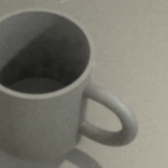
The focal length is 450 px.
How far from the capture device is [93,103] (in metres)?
0.354

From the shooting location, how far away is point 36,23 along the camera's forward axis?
31.0 cm

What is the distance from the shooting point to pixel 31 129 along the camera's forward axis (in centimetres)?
28.6

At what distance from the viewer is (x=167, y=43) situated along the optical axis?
39.5cm

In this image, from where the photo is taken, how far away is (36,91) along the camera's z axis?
35.2 cm

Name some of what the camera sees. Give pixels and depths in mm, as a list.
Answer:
- mug (43,68): 350 mm

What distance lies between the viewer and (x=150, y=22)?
409mm

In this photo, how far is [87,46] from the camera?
0.291m
